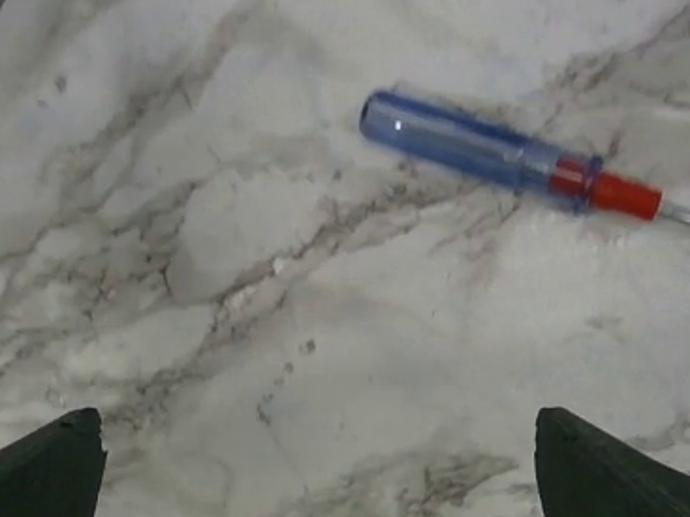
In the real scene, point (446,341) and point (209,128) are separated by 139 millimeters, point to point.
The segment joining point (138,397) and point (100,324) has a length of 38 millimeters.
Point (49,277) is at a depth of 341 millimeters.
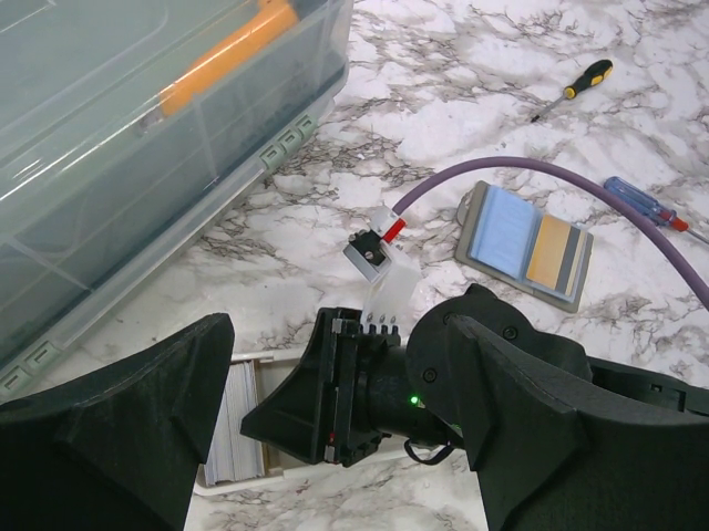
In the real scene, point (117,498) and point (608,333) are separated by 541 millimeters, point to point.
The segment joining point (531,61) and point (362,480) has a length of 556 millimeters.
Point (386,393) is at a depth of 261 millimeters.
